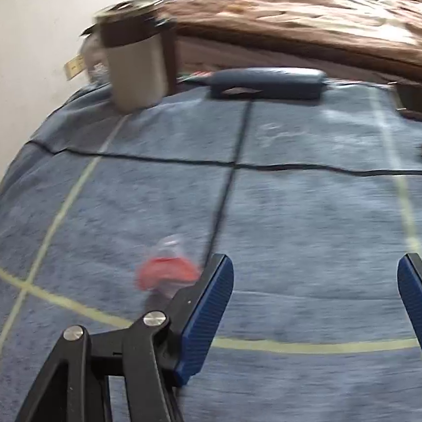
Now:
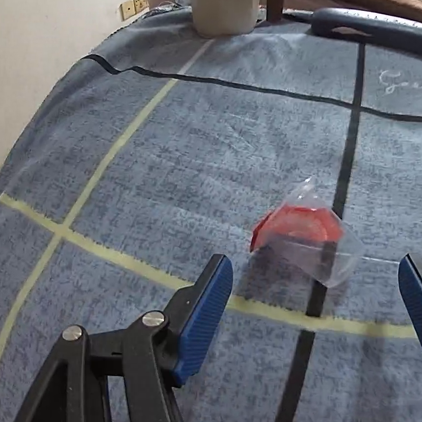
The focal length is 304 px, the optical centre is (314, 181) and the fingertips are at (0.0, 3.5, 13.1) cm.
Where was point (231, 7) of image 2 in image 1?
[140, 85]
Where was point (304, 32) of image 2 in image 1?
[203, 97]
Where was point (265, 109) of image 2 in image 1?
[161, 177]
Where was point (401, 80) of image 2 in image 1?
[279, 131]
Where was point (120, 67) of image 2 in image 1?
[56, 149]
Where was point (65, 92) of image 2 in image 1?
[16, 174]
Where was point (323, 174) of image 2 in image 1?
[201, 228]
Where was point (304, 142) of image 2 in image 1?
[189, 202]
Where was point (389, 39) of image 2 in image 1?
[275, 92]
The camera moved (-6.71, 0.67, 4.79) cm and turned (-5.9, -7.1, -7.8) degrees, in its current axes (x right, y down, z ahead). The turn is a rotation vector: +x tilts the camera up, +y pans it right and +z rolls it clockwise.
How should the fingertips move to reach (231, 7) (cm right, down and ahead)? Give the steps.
Match in image 1: (140, 85)
Lens distortion: too large to triangulate
Depth by eye ≈ 26.3 cm
Right of the camera ≈ -8.4 cm
Down from the camera ≈ -17.6 cm
Offset = (right, down, depth) − fingertips = (-8.4, -17.6, 26.3) − (0.0, 3.5, 13.1) = (-8.4, -21.1, 13.2) cm
Is that point where the fingertips would close? no
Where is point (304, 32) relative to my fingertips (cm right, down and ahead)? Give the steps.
Match in image 1: (203, 97)
Lens distortion: too large to triangulate
Depth by eye ≈ 30.8 cm
Right of the camera ≈ -1.0 cm
Down from the camera ≈ -16.5 cm
Offset = (right, down, depth) − fingertips = (-1.0, -16.5, 30.8) − (0.0, 3.5, 13.1) = (-1.0, -20.0, 17.7) cm
Is that point where the fingertips would close? no
